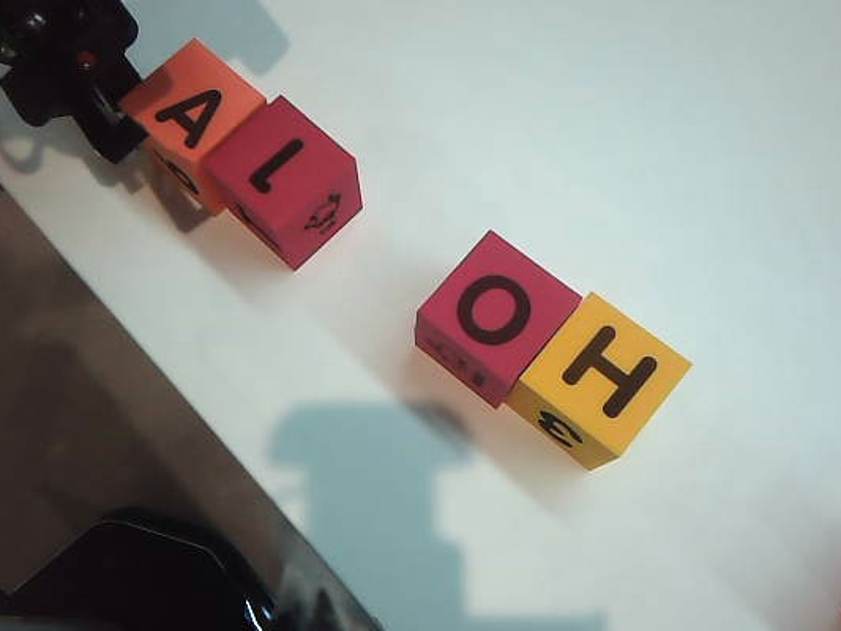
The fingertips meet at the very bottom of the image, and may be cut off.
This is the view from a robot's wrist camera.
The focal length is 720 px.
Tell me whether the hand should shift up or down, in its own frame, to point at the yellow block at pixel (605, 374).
In the end effector's frame, the vertical direction toward the yellow block at pixel (605, 374) is down.
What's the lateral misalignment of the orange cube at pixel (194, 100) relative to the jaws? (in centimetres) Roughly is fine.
Relative to the jaws, the side-to-side position of the orange cube at pixel (194, 100) is 8cm to the left.
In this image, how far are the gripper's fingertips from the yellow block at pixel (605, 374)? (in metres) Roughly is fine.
The distance from the fingertips to the yellow block at pixel (605, 374) is 0.22m.
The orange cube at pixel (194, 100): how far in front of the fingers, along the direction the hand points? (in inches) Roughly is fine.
Depth-wise, along the approach, the orange cube at pixel (194, 100) lies in front of the fingers by 11in.
